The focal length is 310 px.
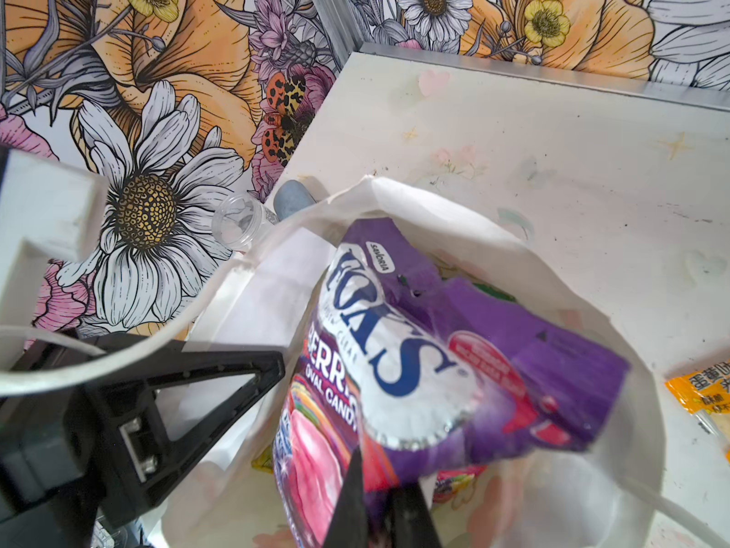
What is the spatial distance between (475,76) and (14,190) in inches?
20.98

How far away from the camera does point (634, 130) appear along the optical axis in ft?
1.19

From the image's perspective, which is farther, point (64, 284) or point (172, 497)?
point (64, 284)

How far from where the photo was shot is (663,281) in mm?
307

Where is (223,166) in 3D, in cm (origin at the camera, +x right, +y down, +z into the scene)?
(-23.6, -16.6, 53.9)

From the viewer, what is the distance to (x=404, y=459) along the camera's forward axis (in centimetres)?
6.5

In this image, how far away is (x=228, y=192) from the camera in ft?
1.84

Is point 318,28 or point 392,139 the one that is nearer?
point 392,139

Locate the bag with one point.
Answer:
(453, 478)

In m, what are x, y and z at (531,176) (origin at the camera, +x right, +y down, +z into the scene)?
(0.218, -0.117, 0.396)

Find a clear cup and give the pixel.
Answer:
(240, 223)

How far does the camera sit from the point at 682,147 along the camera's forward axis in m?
0.34

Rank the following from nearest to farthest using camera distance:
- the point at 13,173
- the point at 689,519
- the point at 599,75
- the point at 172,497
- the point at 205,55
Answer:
the point at 13,173 < the point at 172,497 < the point at 689,519 < the point at 599,75 < the point at 205,55

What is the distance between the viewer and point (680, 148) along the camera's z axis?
339mm

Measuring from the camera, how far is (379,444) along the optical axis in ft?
0.22

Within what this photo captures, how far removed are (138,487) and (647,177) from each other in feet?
1.66

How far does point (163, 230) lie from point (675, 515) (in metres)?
0.70

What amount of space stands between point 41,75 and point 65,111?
0.03 meters

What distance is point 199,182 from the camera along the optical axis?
51.8 centimetres
